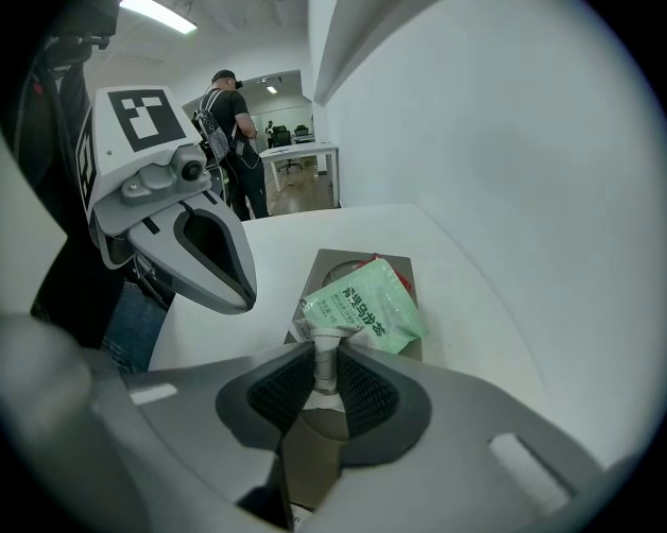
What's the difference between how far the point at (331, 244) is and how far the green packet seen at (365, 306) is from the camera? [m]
0.187 m

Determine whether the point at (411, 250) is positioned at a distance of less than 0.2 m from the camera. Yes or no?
no

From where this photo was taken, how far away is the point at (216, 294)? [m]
0.097 m

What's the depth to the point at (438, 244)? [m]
0.307 m

